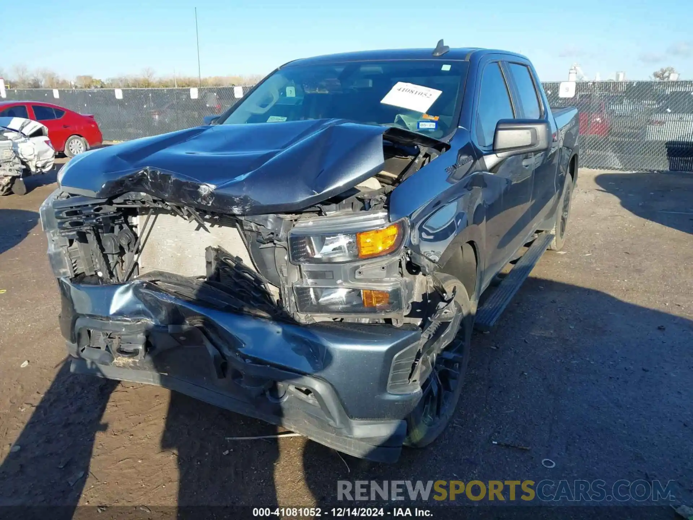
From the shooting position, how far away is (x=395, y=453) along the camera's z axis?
249 centimetres

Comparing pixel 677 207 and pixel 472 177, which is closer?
pixel 472 177

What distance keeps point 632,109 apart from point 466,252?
1213 cm

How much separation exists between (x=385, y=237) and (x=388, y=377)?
1.93 feet

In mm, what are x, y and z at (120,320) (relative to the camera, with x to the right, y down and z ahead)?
(-1088, 291, 2688)

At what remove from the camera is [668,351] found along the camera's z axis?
4.08m

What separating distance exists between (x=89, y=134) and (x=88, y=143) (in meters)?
0.25

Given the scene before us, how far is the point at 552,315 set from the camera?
481cm

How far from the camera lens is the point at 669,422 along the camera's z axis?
3236 millimetres

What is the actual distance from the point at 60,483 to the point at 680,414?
347 centimetres

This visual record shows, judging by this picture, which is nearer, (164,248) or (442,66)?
(164,248)

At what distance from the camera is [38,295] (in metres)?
5.39

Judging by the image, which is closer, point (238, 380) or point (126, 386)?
point (238, 380)

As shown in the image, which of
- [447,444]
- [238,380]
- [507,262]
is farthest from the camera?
[507,262]

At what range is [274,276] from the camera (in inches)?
99.6

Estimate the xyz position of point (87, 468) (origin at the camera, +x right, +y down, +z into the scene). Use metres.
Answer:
(-1.36, 1.09, 2.93)

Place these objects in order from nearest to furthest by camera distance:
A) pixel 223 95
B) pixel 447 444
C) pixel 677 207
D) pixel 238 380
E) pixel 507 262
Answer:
1. pixel 238 380
2. pixel 447 444
3. pixel 507 262
4. pixel 677 207
5. pixel 223 95

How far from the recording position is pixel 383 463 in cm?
293

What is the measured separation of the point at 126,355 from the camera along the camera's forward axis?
2750 millimetres

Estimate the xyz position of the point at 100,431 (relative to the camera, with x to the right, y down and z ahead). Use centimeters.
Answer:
(-142, 99, 323)

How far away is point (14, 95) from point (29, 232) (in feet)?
61.7

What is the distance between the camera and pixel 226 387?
2594 millimetres

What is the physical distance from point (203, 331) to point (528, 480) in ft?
5.77
